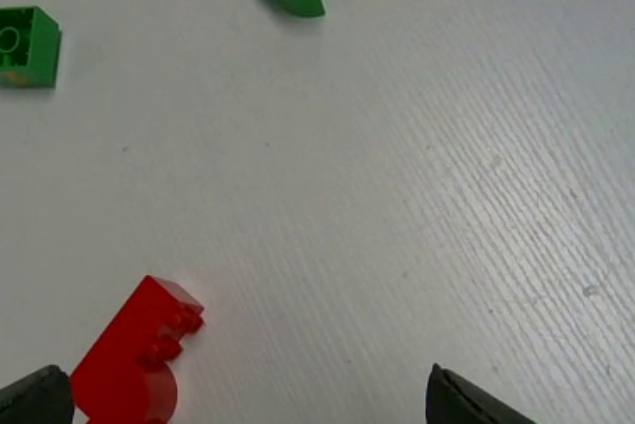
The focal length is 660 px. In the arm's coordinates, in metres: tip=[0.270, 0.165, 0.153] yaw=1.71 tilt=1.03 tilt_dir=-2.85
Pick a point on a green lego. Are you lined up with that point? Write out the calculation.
Green lego: pixel (17, 38)
Going straight down, the gripper lands at: (340, 388)
Error right in the image ≈ -0.160 m
Error up in the image ≈ 0.172 m
Image right, in the arm's axes = (cos(yaw), sin(yaw)) = (cos(1.71), sin(1.71)) = (-0.139, 0.990)
Image up, in the arm's axes = (-sin(yaw), cos(yaw)) = (-0.990, -0.139)
Move = error right × image right + error up × image up = -0.160 × (-0.139, 0.990) + 0.172 × (-0.990, -0.139) = (-0.148, -0.182) m
New position = tip + move = (0.270, 0.165) + (-0.148, -0.182) = (0.122, -0.017) m
Distance to move = √((-0.148)² + (-0.182)²) = 0.235 m
Lined up (within 0.02 m)? 0.235 ≥ 0.02, so no
